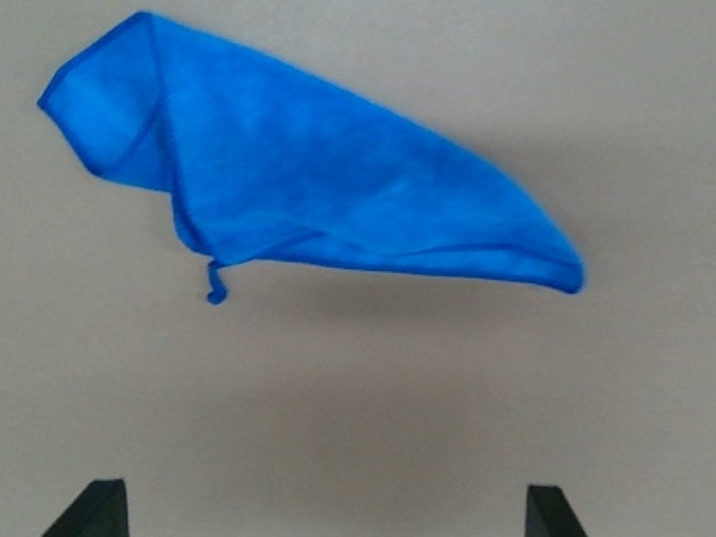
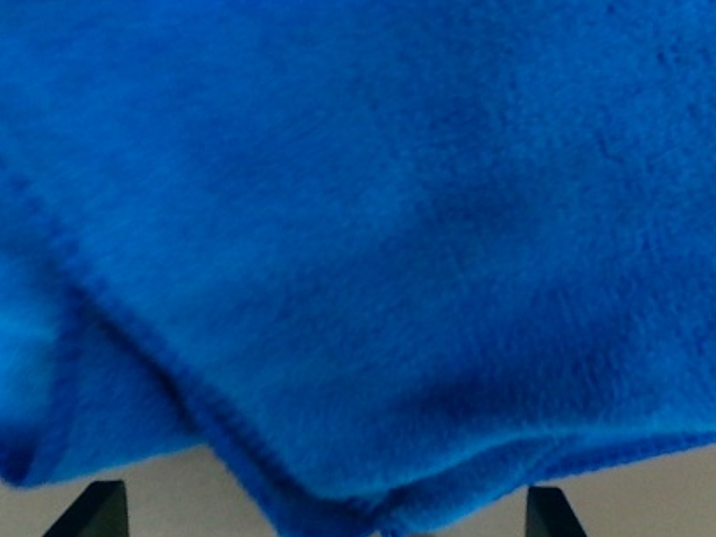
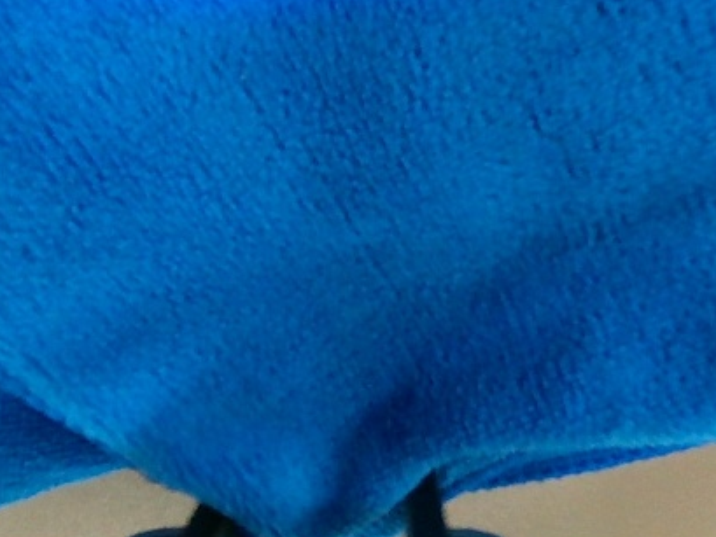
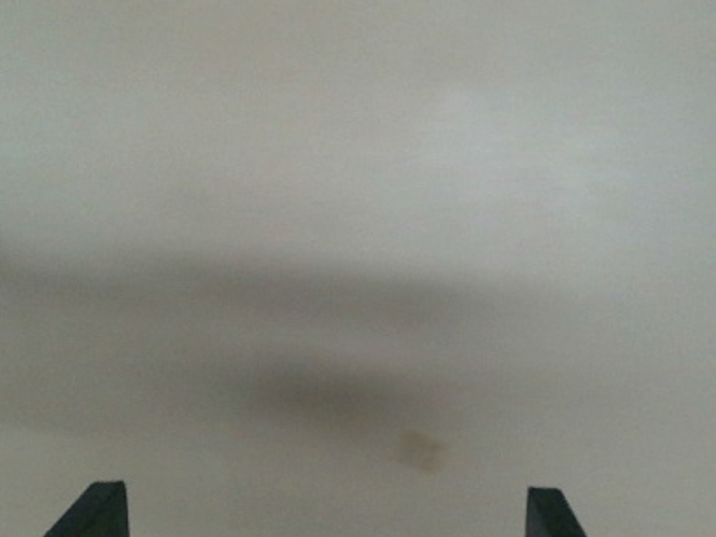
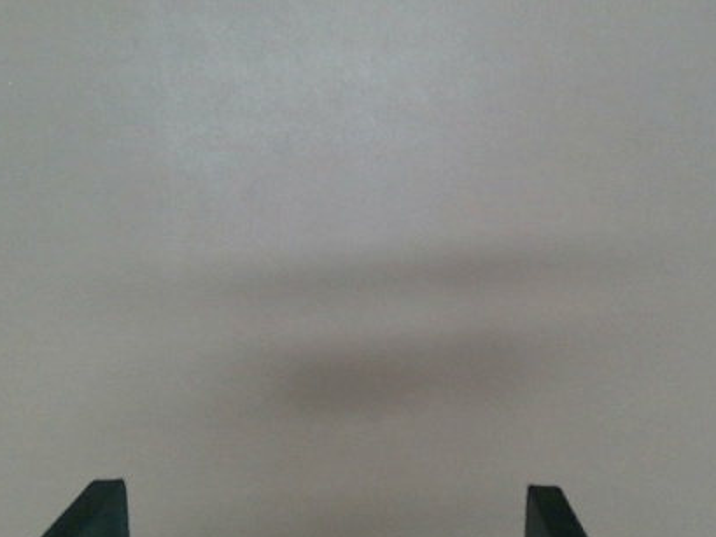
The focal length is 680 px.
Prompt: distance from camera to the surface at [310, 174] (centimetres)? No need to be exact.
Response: 53 cm.

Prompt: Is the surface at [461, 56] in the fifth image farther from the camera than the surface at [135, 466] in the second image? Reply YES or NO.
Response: YES.

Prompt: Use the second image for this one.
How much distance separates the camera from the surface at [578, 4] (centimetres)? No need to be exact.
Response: 11 cm.

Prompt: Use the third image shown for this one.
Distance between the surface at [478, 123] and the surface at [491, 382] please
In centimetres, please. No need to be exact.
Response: 4 cm.

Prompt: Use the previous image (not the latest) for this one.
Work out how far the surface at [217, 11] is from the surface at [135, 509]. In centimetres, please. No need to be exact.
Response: 37 cm.

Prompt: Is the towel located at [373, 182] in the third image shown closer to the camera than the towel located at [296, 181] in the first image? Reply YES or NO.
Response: YES.

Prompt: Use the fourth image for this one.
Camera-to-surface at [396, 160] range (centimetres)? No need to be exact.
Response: 46 cm.

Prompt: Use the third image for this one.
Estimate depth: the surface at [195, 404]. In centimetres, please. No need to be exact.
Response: 12 cm.

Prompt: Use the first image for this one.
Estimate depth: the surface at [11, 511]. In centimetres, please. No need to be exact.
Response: 54 cm.

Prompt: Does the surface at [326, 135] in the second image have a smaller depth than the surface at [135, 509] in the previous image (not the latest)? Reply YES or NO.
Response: YES.

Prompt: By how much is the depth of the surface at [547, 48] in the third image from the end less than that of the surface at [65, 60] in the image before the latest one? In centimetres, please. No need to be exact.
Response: 39 cm.

